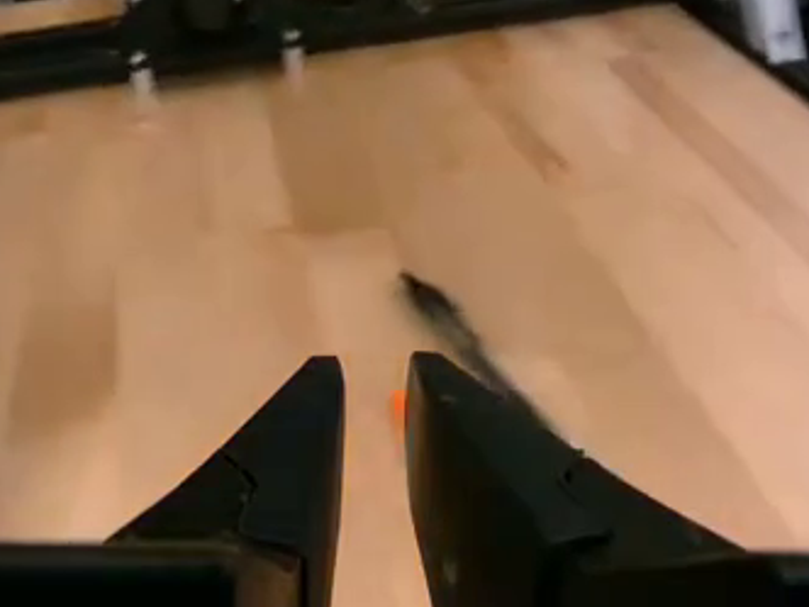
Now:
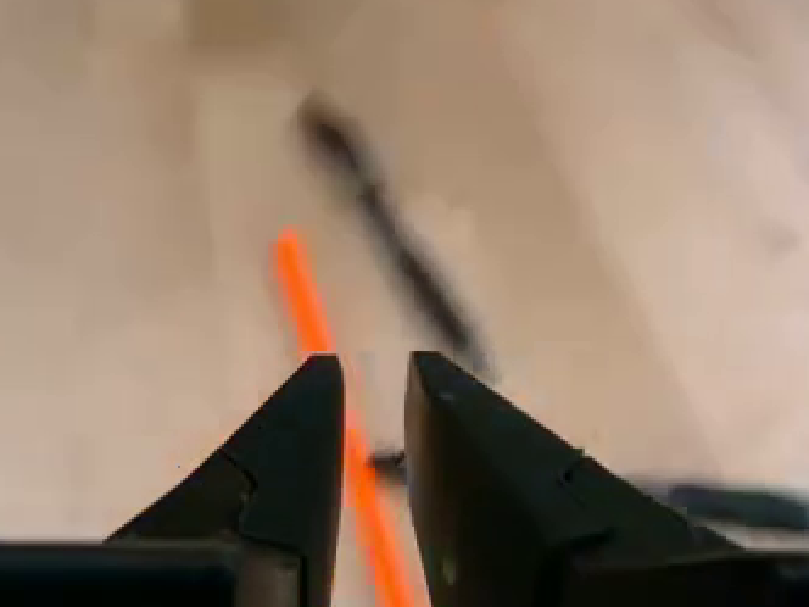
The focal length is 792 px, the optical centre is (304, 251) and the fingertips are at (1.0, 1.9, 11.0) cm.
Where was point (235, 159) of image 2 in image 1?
[346, 323]
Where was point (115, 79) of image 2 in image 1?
[233, 260]
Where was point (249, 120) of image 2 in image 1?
[354, 290]
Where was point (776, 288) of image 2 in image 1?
out of view
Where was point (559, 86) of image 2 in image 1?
[620, 249]
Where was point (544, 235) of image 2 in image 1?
[628, 379]
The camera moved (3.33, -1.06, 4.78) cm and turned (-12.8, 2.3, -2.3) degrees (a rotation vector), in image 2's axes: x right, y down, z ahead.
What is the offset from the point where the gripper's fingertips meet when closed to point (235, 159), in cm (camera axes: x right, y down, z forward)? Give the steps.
Same point in image 1: (346, 323)
Lens distortion: small
With the camera's turn undone = (346, 323) rotated by (12.8, -2.3, 2.3) degrees = (315, 146)
Shift in x = 315 - 235 = 80 px
Pixels from centre = 315 - 304 = 11 px
Depth = (focal length * move right - pixels from centre * move ahead) / shift = (792 * 3.33 - 11 * 4.78) / 80 = (2637.36 - 52.58) / 80 = 2584.78 / 80 = 32.3 cm
Right of the camera = (x - centre x) * depth / focal length = (235 - 304) * 32.3 / 792 = -2.8 cm
Down from the camera = (y - centre y) * depth / focal length = (159 - 251) * 32.3 / 792 = -3.8 cm
From the fingertips = (right, down, depth) - fingertips = (-2.8, -3.8, 32.3) - (1.0, 1.9, 11.0) = (-3.8, -5.7, 21.3) cm
Would the fingertips close on that exact spot? no
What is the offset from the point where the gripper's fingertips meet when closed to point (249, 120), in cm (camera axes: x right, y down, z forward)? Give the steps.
Same point in image 1: (354, 290)
Lens distortion: small
With the camera's turn undone = (354, 290) rotated by (12.8, -2.3, 2.3) degrees = (324, 113)
Shift in x = 324 - 249 = 75 px
Pixels from centre = 324 - 304 = 20 px
Depth = (focal length * move right - pixels from centre * move ahead) / shift = (792 * 3.33 - 20 * 4.78) / 75 = (2637.36 - 95.6) / 75 = 2541.76 / 75 = 33.9 cm
Right of the camera = (x - centre x) * depth / focal length = (249 - 304) * 33.9 / 792 = -2.4 cm
Down from the camera = (y - centre y) * depth / focal length = (120 - 251) * 33.9 / 792 = -5.6 cm
From the fingertips = (right, down, depth) - fingertips = (-2.4, -5.6, 33.9) - (1.0, 1.9, 11.0) = (-3.4, -7.5, 22.9) cm
Would the fingertips close on that exact spot? no
